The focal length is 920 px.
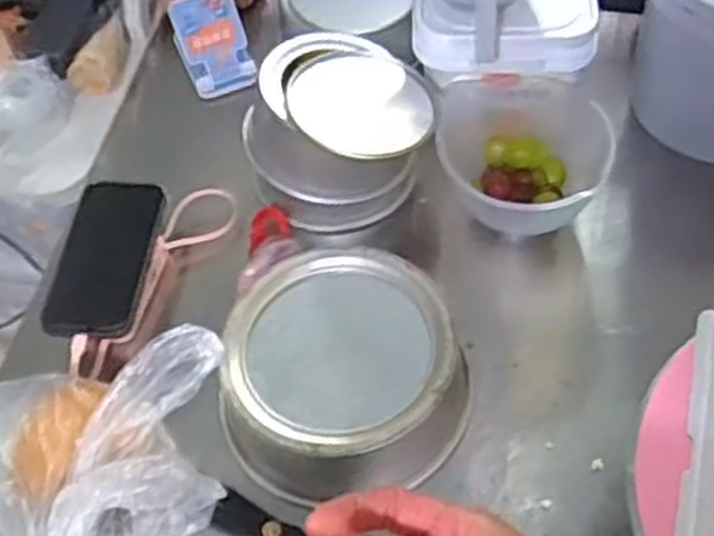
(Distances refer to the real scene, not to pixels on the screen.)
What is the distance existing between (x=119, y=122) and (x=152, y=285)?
25.4 centimetres

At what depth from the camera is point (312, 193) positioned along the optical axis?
86.9 cm

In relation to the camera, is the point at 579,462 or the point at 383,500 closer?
the point at 383,500

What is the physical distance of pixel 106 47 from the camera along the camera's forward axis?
978 millimetres

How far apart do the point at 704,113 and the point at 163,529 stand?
585 millimetres

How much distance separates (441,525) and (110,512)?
0.349 m

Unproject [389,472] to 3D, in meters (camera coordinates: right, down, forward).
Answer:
(0.027, 0.160, 0.720)

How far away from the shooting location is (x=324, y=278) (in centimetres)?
75.2

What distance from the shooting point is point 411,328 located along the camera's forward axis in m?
0.723

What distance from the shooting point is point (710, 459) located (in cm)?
58.8

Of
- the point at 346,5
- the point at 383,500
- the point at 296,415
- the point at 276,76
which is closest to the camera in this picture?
the point at 383,500

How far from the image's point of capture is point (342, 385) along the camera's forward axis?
0.707m

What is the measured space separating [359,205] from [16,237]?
0.372m

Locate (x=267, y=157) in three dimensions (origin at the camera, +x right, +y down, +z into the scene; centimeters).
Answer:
(-7.9, -10.1, 86.8)

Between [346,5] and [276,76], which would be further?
[346,5]

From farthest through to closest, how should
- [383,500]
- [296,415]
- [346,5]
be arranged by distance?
[346,5], [296,415], [383,500]

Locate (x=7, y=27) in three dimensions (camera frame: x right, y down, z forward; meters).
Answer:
(-0.362, -0.252, 1.018)

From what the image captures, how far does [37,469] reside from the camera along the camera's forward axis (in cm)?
67.9

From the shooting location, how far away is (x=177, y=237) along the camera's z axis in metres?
0.877

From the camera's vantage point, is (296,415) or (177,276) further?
(177,276)

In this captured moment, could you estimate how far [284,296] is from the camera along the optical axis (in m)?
0.748

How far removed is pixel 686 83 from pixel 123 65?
1.897 ft

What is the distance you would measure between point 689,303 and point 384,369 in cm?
40.6
